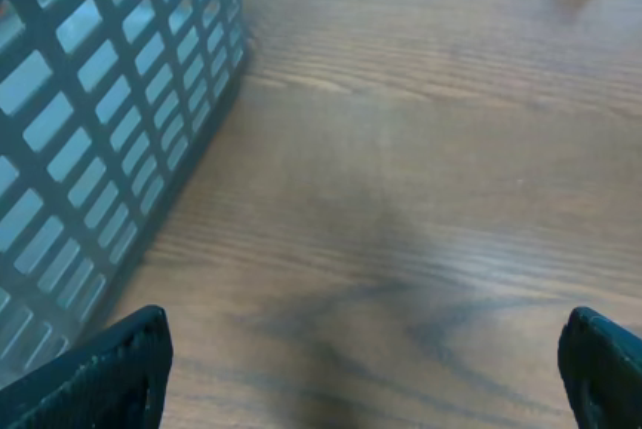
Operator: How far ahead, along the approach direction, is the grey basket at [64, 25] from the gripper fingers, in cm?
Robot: 13.0 cm
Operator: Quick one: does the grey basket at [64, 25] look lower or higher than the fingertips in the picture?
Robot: higher
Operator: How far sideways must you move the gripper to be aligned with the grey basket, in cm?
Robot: left 12.3 cm
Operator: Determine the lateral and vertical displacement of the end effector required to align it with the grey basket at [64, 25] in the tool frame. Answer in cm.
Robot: left 12.3 cm and up 3.6 cm
